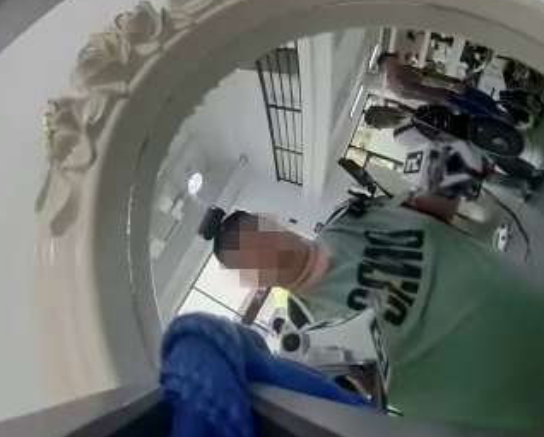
I'd like the distance from the camera to the point at column 260, row 251. Give it in cm. Digits only.
64.2
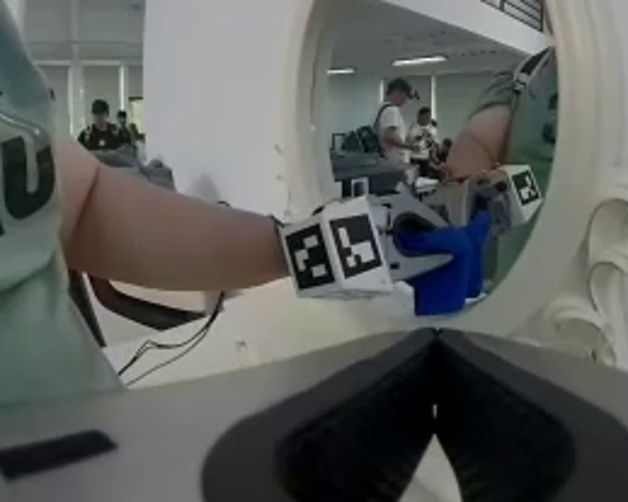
I'd like the distance from the camera to the point at column 297, row 61. Give it in cm. Digits only.
57.9
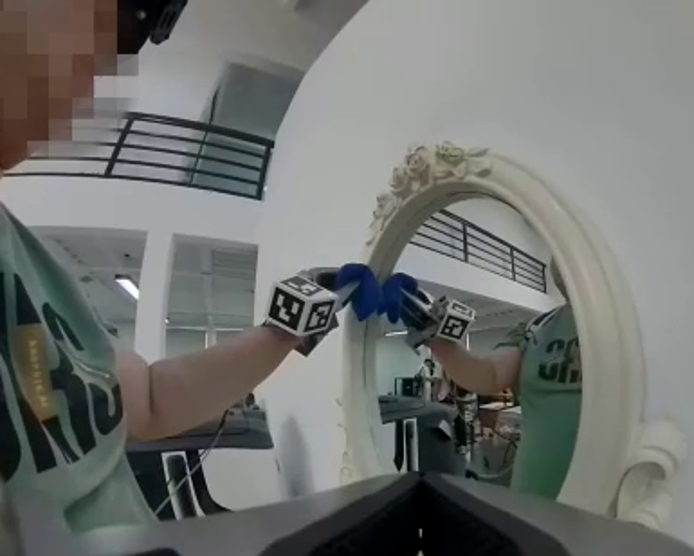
I'd like the distance from the camera to the point at column 630, row 408. Give it in cm. Digits only.
12.4
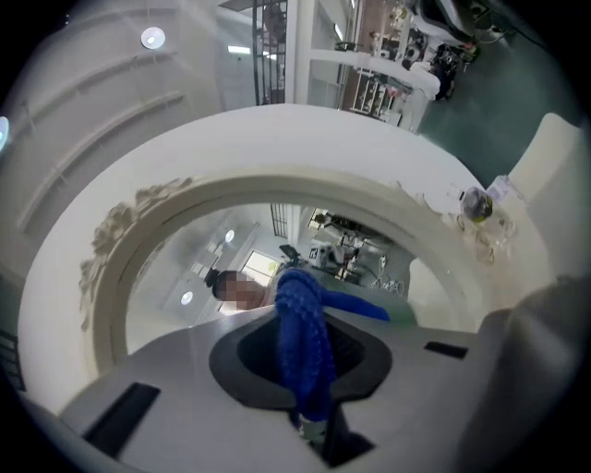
I'd like the distance from the camera to the point at column 296, row 185. Give it in cm. Digits only.
21.4
